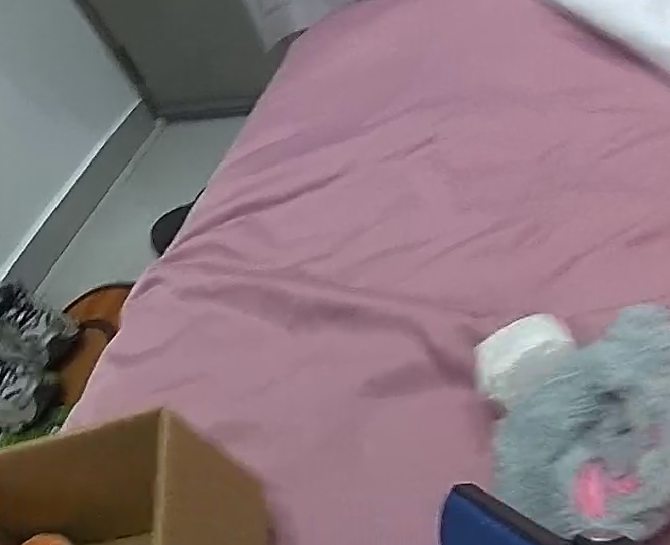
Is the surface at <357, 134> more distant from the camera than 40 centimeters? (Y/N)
Y
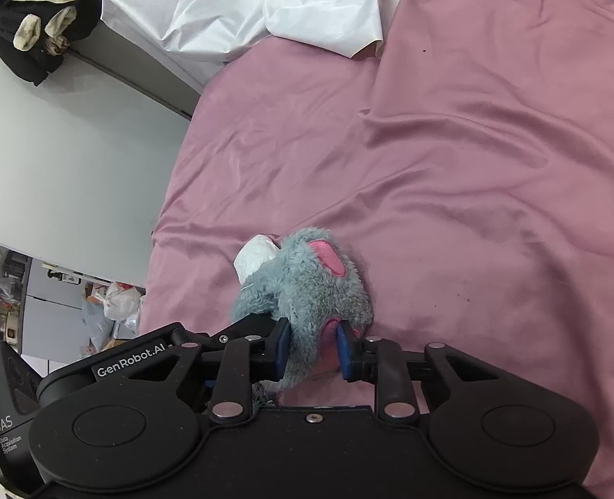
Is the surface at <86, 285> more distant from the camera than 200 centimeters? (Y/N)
N
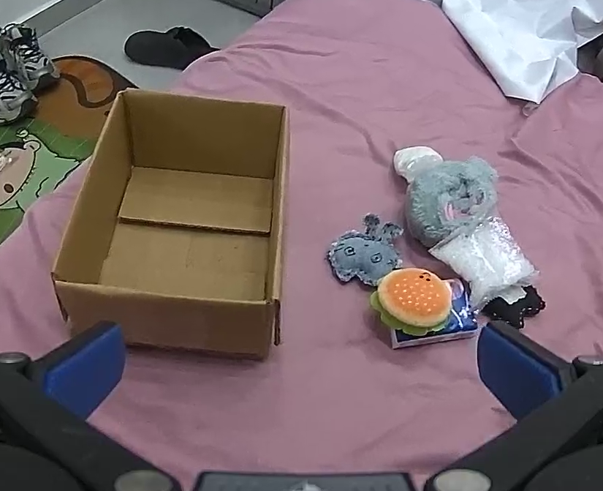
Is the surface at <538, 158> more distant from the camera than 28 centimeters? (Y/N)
Y
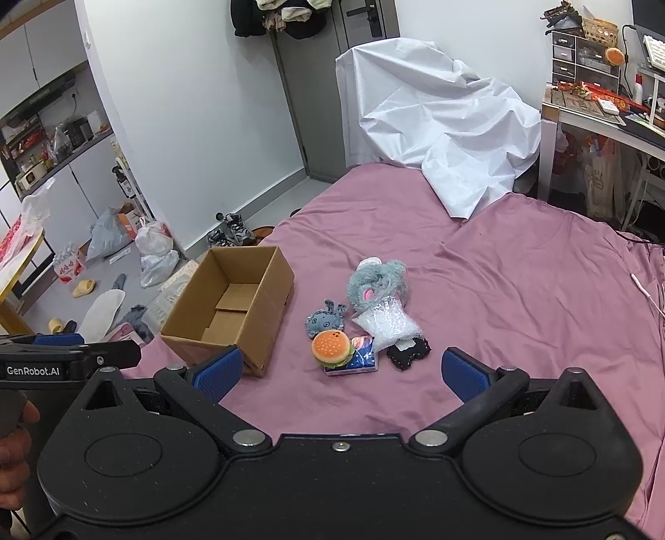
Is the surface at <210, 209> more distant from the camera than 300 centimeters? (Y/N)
N
